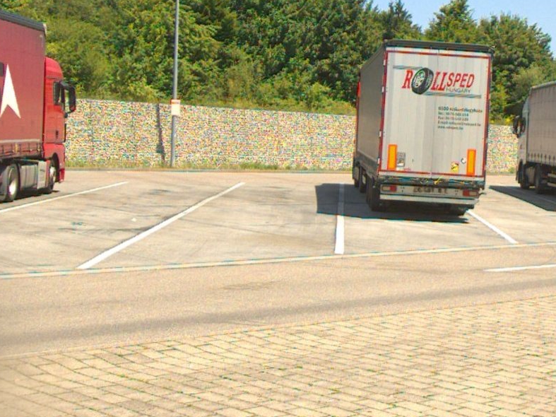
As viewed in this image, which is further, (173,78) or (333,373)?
(173,78)

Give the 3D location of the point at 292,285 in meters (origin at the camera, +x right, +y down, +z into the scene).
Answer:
(0.18, 0.88, 13.87)

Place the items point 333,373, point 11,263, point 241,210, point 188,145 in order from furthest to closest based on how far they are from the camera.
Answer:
point 188,145 > point 241,210 > point 11,263 > point 333,373

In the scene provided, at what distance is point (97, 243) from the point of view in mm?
18933

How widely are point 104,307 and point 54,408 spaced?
206 inches

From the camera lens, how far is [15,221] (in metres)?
22.0

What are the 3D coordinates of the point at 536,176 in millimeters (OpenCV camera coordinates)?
(9873, -1151, 43020)

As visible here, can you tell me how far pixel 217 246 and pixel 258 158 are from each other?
32.9 metres

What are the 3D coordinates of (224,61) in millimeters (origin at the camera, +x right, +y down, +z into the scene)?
(-2597, -6821, 55709)

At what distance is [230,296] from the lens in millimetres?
12566

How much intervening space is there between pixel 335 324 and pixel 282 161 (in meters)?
43.7

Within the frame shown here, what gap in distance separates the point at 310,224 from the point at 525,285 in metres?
10.8

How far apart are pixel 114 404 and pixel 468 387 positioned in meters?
2.21

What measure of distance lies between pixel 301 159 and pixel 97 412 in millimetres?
47624

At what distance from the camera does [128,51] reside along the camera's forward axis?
171 feet

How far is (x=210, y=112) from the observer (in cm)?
5065

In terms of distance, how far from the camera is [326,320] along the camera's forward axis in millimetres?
9565

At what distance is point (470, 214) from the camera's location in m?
29.6

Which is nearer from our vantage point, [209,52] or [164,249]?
[164,249]

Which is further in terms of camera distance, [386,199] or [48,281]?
[386,199]

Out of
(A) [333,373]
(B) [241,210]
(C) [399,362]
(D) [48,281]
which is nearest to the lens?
(A) [333,373]

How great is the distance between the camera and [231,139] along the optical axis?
168ft

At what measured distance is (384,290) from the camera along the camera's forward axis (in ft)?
43.3
